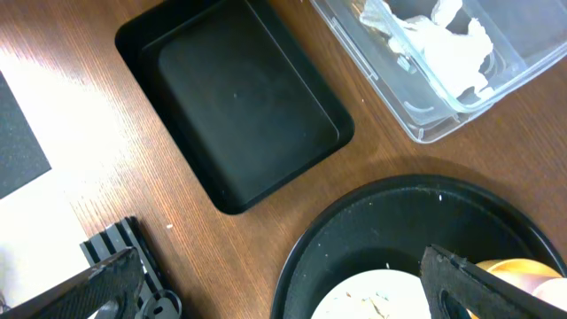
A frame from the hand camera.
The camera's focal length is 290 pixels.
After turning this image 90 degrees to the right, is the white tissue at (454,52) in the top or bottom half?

bottom

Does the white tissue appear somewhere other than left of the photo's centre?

yes

